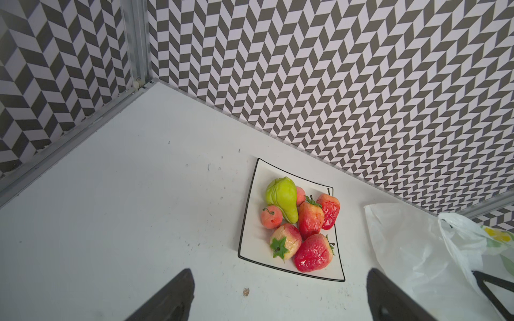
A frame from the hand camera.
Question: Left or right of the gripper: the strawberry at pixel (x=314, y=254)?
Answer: Right.

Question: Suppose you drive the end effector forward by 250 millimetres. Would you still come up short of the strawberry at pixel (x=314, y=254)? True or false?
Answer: False

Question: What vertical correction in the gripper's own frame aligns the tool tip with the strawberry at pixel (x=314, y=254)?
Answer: Down 180 millimetres.

